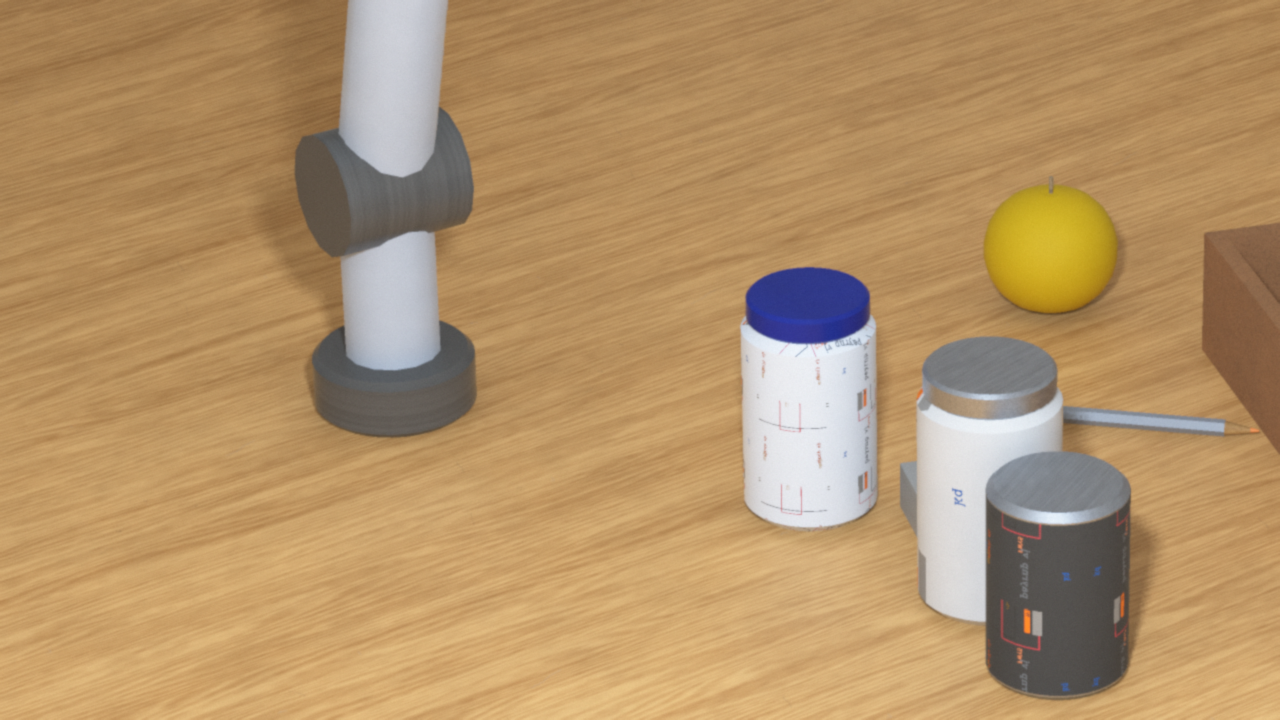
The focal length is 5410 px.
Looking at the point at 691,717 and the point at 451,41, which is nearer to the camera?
the point at 691,717

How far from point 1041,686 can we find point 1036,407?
145 millimetres

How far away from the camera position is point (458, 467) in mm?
3026

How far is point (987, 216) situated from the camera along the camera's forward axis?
329.3cm

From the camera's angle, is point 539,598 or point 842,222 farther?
point 842,222

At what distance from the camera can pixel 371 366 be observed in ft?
10.038

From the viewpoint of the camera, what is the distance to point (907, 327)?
316.4 centimetres

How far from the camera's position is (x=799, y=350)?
9.500 feet

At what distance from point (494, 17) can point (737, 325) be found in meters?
0.484

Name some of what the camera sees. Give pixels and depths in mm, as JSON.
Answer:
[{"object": "can", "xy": [1057, 575], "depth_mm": 2745}, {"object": "pencil", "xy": [1152, 421], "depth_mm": 3037}]

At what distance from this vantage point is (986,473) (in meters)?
2.805

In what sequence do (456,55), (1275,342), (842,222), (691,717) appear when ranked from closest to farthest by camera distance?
(691,717) < (1275,342) < (842,222) < (456,55)

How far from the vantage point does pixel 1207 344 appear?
3.117 metres

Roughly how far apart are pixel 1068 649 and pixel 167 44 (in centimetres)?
101.8

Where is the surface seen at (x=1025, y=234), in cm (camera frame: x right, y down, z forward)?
(22.3, -7.3, 313.5)

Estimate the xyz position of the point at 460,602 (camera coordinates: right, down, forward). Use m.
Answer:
(-0.096, 0.130, 2.891)

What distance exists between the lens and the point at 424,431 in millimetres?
3059

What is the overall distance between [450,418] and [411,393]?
3.3 cm
